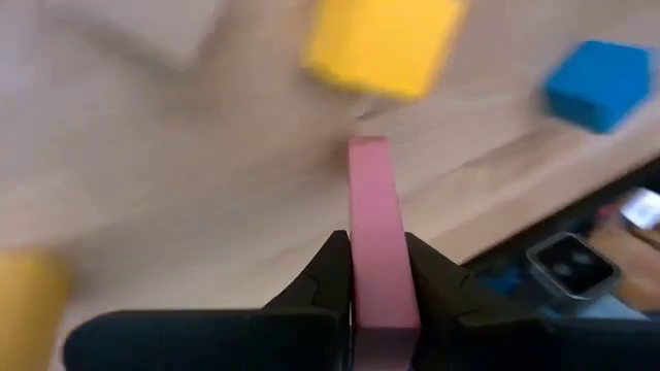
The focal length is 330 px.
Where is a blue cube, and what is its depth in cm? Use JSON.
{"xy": [598, 82], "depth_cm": 15.3}
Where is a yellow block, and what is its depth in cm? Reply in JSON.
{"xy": [382, 42], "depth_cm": 8.8}
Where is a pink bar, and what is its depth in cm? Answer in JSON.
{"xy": [370, 196], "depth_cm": 10.2}
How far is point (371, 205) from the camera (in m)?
0.099
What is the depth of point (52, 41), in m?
0.084
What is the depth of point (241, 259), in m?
0.153
